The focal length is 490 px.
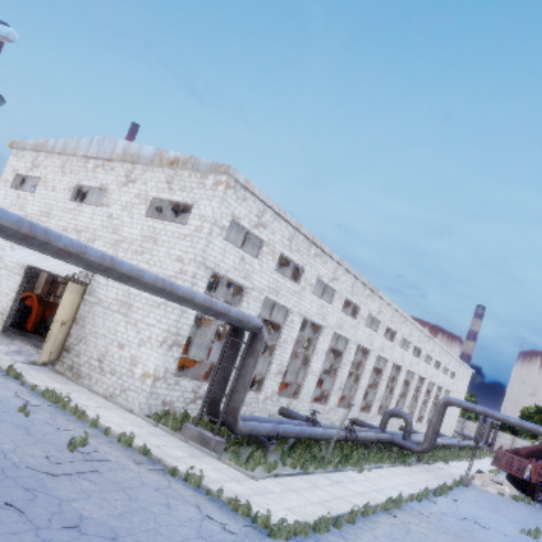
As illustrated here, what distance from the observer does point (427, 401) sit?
5665 cm

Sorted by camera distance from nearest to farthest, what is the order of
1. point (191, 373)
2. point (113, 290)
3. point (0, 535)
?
point (0, 535) < point (113, 290) < point (191, 373)

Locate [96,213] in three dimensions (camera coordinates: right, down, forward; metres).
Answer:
(-9.02, -2.85, 26.39)

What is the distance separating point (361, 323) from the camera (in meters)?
36.5

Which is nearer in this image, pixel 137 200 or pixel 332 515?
pixel 332 515

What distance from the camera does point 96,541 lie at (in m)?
8.93

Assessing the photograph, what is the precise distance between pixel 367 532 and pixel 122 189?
19.8 metres

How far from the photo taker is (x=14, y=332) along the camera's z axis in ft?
95.4

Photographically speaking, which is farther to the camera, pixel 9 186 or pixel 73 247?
pixel 9 186

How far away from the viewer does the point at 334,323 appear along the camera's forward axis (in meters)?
32.9

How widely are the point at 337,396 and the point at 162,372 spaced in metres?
18.2

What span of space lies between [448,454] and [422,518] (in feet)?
96.6

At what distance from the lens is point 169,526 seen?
10563 mm

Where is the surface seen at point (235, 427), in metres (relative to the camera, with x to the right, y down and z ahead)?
(-1.36, 6.10, 18.54)

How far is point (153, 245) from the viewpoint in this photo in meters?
23.4

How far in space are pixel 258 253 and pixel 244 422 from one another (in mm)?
9035

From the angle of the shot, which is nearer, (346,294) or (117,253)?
(117,253)

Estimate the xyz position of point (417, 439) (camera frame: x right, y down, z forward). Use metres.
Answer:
(12.62, 14.49, 39.93)

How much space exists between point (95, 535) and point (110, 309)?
1532cm

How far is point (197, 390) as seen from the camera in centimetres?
2313

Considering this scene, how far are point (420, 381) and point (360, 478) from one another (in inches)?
1366

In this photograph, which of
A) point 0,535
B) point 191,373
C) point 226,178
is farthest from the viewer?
point 191,373

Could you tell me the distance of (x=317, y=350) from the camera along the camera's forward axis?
31837 mm
